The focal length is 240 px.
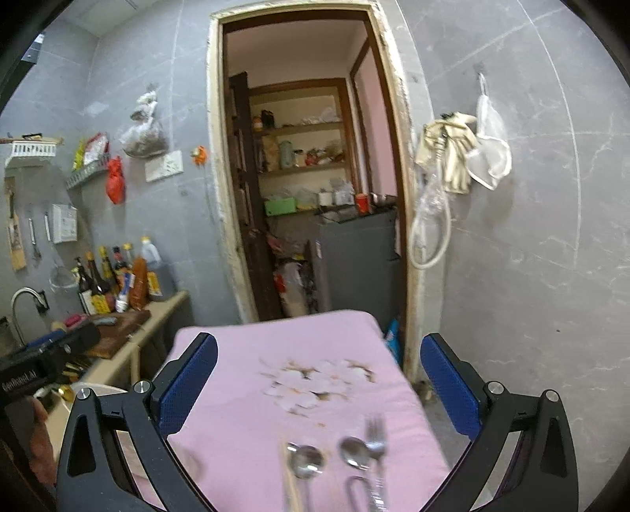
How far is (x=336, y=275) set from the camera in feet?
4.232

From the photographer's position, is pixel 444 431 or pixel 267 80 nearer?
pixel 444 431

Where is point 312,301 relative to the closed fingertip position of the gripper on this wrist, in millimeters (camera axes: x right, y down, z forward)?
(-38, 248, 1805)

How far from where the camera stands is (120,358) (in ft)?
1.423

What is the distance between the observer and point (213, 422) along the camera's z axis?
11.69 inches

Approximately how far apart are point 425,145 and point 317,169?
4.844 feet

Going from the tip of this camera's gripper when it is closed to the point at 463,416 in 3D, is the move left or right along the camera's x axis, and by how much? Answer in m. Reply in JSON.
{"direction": "right", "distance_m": 0.051}

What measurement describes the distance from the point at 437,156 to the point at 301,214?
1.526 m

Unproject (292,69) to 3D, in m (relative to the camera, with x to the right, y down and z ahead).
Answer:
(-0.213, -1.748, 1.624)

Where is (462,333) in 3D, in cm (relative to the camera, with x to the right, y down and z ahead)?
(56.9, 26.2, 79.9)

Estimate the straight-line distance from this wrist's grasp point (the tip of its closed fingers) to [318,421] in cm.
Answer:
24.9

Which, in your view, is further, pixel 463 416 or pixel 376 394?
pixel 376 394

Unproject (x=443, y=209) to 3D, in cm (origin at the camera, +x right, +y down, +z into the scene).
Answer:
(42.2, -19.0, 71.3)

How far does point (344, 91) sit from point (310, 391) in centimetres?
220.7

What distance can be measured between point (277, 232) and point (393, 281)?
3.775ft

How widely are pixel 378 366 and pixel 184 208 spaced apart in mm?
815

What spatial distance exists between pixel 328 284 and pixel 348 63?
187.8 cm

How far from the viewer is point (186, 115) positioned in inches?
26.81

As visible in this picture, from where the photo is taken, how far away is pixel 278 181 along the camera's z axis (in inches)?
80.82

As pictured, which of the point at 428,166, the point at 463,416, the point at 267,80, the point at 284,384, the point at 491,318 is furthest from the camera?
the point at 267,80

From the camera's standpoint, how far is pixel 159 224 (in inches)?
30.97

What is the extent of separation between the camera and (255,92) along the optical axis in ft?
5.480

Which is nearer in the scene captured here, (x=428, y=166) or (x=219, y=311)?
(x=428, y=166)

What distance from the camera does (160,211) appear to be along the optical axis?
77.3 cm

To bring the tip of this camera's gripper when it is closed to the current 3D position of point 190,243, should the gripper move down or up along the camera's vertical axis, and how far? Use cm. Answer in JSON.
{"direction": "up", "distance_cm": 12.3}

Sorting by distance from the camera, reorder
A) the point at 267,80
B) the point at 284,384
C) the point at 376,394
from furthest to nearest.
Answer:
the point at 267,80 → the point at 284,384 → the point at 376,394

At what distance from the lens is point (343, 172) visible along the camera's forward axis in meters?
2.094
